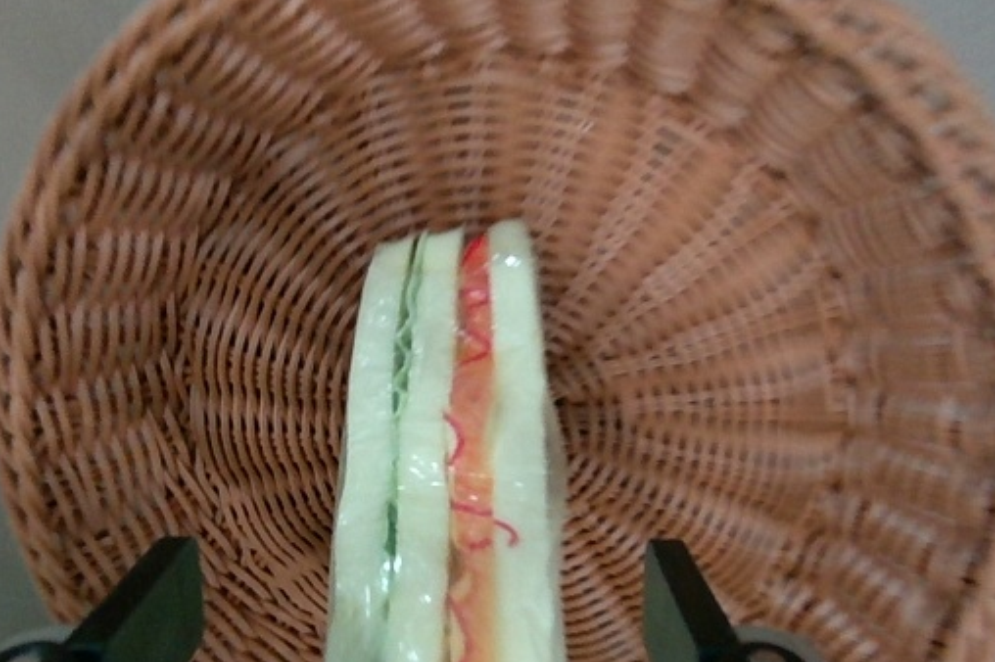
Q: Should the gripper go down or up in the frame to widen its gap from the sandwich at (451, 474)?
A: Down
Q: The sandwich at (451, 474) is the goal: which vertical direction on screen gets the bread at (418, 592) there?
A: Up
